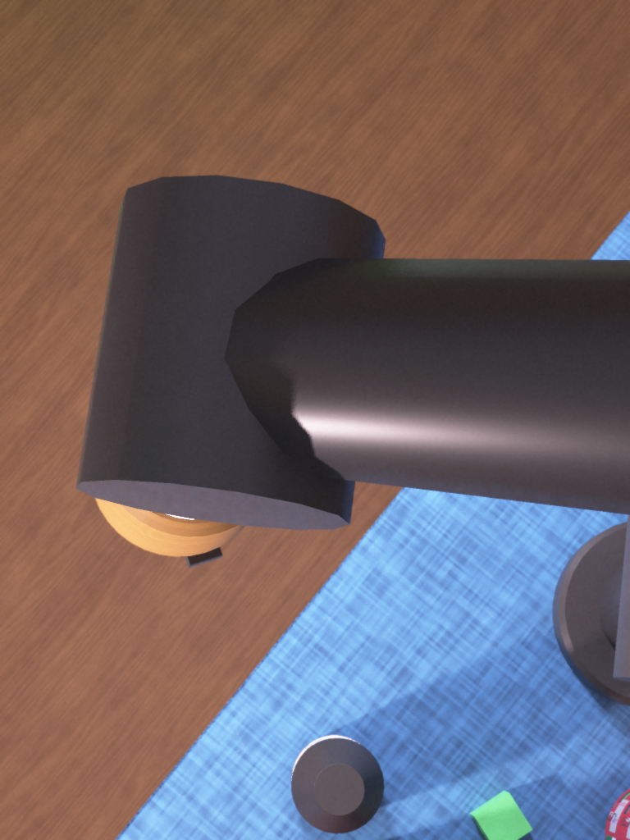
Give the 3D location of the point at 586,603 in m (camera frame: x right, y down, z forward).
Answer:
(0.188, 0.127, 1.080)

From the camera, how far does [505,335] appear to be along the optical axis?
0.456 m

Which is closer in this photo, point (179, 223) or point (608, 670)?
point (179, 223)

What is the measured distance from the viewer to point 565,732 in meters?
1.098

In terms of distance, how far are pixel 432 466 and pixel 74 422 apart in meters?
1.653

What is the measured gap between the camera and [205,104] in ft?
7.152

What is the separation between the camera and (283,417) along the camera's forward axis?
0.512 metres

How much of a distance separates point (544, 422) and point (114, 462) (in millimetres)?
157

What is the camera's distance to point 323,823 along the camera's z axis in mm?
966

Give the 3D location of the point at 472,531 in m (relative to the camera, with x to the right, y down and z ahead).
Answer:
(0.114, 0.080, 1.123)

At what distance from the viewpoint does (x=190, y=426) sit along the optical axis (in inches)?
20.43

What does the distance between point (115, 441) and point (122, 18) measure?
1.780 meters

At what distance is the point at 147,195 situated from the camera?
55.0cm

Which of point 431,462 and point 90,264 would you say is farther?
point 90,264

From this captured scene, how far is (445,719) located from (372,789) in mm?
146

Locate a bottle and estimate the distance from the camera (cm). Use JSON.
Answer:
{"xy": [336, 784], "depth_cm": 93.2}

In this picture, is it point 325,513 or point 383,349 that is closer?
point 383,349

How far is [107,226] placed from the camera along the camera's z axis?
214.7cm
